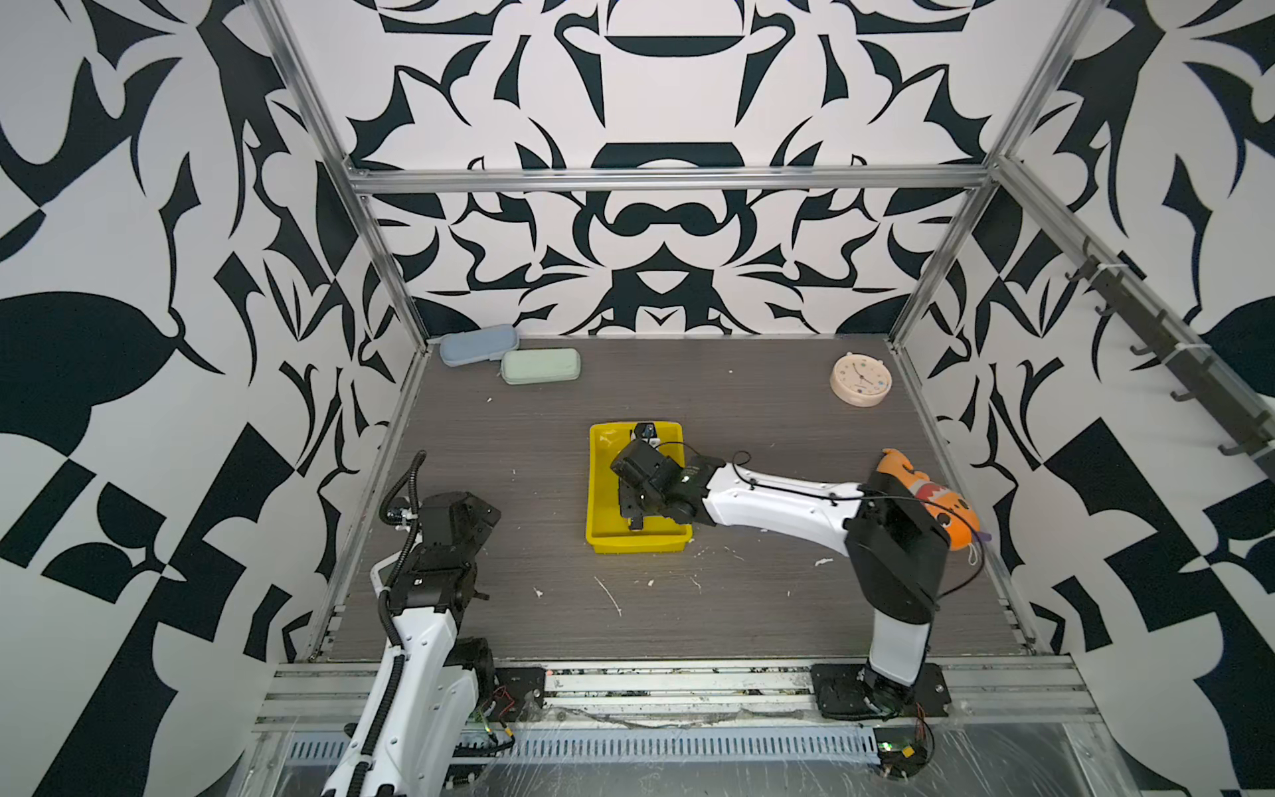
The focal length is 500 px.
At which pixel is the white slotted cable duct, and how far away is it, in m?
(769, 745), 0.714 m
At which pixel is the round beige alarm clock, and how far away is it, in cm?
(857, 380), 112.4 cm
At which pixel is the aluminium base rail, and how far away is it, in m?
(295, 698), 0.767 m
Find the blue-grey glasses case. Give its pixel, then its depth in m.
(456, 349), 1.183 m
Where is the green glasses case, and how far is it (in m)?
(550, 364), 1.145 m
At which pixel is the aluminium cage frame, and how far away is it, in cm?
(981, 177), 94.4 cm
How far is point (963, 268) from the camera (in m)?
1.05
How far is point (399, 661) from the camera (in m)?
0.51
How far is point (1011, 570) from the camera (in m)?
0.91
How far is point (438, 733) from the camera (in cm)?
55.0
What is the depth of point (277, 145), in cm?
79.6
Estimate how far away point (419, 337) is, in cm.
124.1
